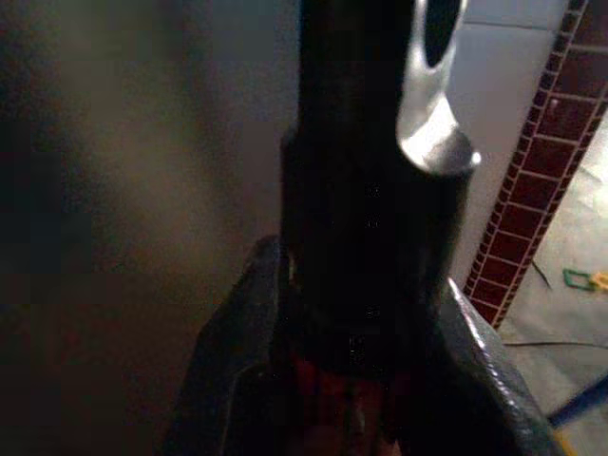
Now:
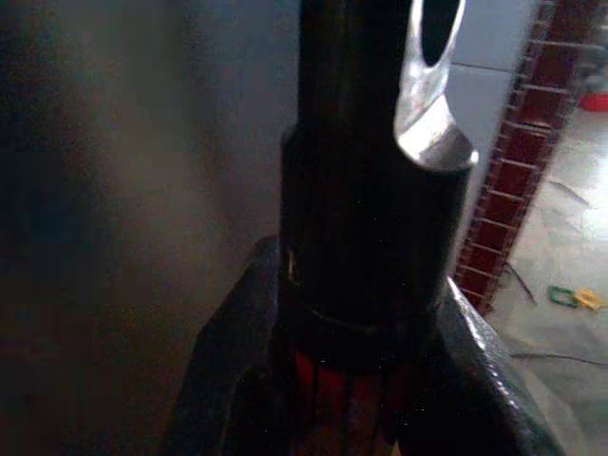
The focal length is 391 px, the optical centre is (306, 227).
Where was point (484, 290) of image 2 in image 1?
[506, 279]
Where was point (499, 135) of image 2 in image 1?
[533, 106]
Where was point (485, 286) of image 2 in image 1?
[508, 275]
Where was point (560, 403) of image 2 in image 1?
[581, 393]
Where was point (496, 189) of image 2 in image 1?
[527, 169]
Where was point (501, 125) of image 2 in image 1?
[535, 95]
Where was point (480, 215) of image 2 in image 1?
[507, 198]
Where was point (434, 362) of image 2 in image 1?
on the gripper
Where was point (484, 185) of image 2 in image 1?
[513, 165]
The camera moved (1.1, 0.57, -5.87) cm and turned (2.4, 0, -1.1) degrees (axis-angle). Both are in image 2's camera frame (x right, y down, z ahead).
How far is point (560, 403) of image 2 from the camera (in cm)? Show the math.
In image 1: (581, 393)
Lens distortion: small
Corrected for the turn = (581, 393) rotated by (-2.4, 0, 1.1) degrees = (583, 418)
Parallax in x = 583 - 560 = 23 px
Pixels from centre = 583 - 306 = 277 px
Depth = (focal length · move right - pixels from centre · move ahead) / parallax = (391 · 1.1 - 277 · (-5.87)) / 23 = (430.1 - (-1625.99)) / 23 = 2056.09 / 23 = 89.4 cm
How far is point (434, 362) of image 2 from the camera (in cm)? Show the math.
In image 1: it moves with the camera, so can't triangulate
Depth ≈ 6.0 cm
